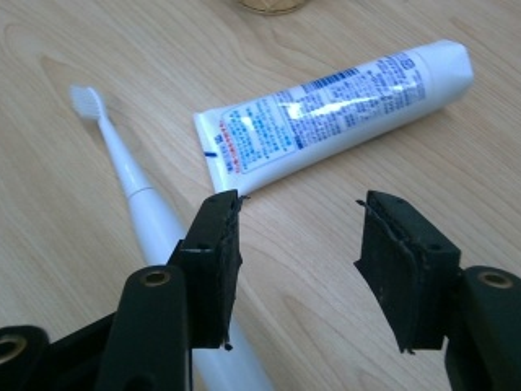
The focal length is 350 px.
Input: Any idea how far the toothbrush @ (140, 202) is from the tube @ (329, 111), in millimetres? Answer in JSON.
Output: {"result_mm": 109}
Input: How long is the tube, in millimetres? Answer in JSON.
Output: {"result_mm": 155}
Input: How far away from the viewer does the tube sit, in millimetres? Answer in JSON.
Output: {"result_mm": 188}
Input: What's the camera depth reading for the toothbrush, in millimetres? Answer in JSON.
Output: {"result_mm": 179}
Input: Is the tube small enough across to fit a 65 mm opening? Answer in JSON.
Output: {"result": true}
